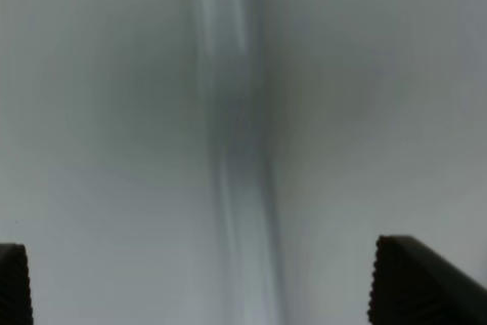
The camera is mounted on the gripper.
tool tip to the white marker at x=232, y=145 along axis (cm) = 4.7
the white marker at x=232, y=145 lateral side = right
